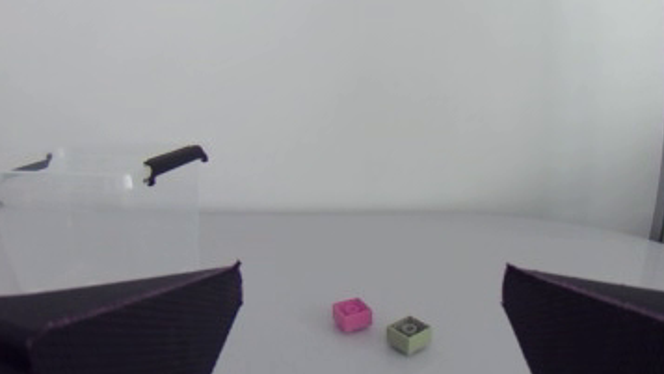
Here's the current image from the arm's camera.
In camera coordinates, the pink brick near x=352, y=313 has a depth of 0.42 m.
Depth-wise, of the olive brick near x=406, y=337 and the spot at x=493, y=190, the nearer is the olive brick near x=406, y=337.
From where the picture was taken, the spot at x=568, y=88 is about 0.74 m away.
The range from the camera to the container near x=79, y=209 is 0.37 m.
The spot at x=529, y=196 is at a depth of 0.80 m.
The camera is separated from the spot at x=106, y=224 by 0.37 m.
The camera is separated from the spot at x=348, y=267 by 0.58 m.
